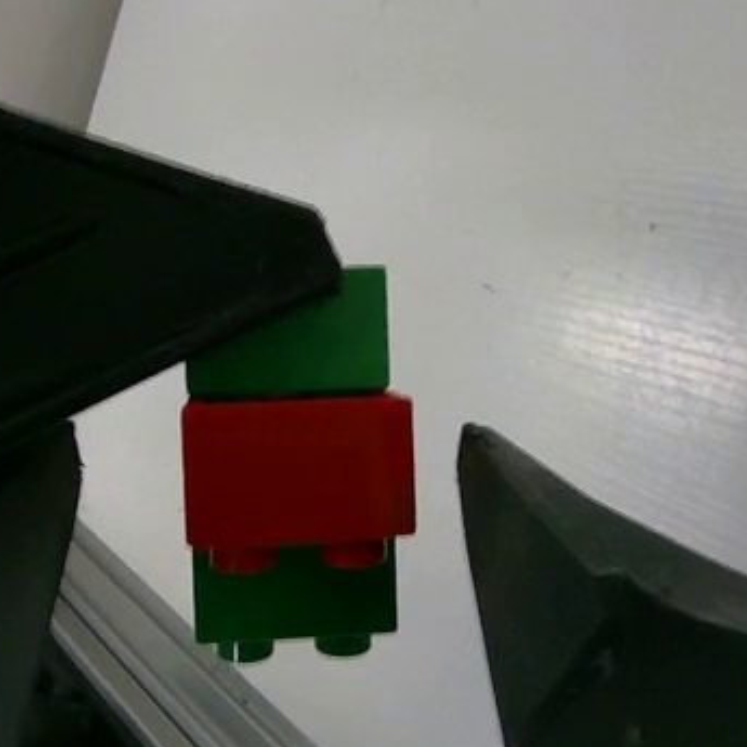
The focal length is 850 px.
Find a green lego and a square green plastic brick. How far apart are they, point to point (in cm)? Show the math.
Green lego: pixel (302, 600), depth ≈ 12.8 cm
Square green plastic brick: pixel (330, 347), depth ≈ 12.8 cm
Difference across the image ≈ 3.9 cm
Depth difference = 12.8 − 12.8 = 0.0 cm
Total distance = √(difference across the image² + depth difference²) = √(3.9² + 0.0²) = 3.9 cm
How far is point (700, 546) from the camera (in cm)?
30.0
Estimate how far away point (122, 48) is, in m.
0.678
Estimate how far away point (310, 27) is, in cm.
50.8
